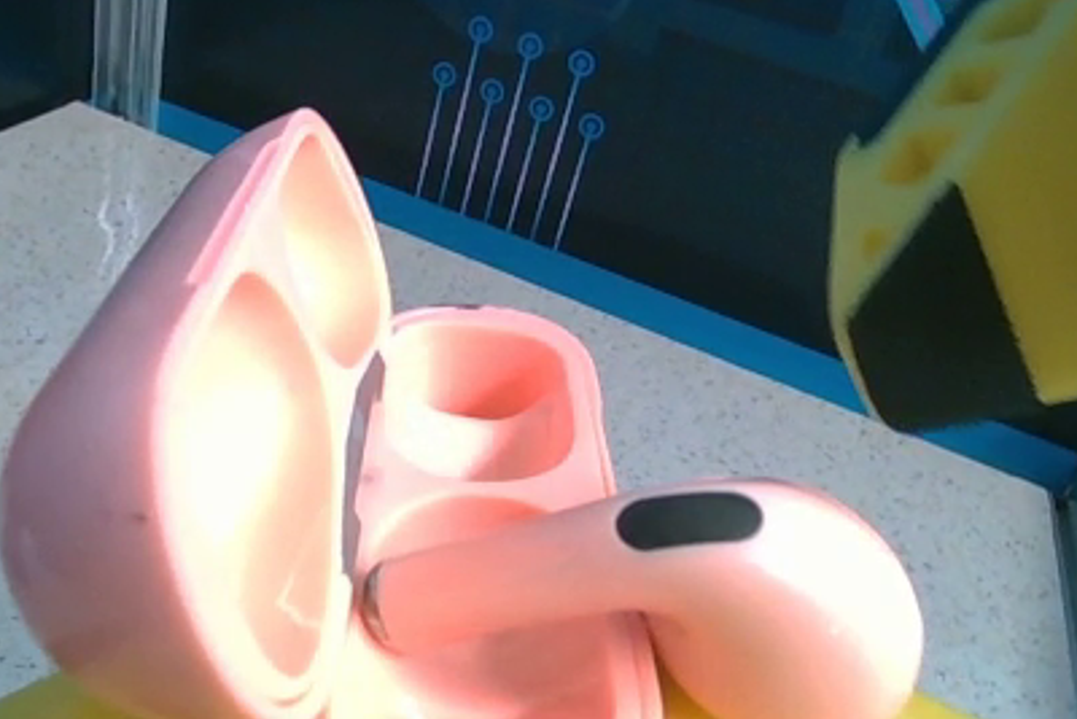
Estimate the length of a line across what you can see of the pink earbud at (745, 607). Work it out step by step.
True size ≈ 2.8 cm
Edge pixels: (473, 539), (922, 651)
Size in pixels = √((922 − 473)² + (651 − 539)²) = 463 px
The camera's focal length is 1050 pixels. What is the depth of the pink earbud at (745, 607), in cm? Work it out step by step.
Distance from the camera = focal length × true size / size in pixels = 1050 × 2.8 / 463 = 6.3 cm
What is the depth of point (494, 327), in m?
0.101
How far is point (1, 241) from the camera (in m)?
0.609
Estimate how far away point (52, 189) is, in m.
0.668
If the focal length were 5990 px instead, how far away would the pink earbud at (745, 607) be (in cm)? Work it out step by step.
Distance from the camera = focal length × true size / size in pixels = 5990 × 2.8 / 463 = 36.2 cm
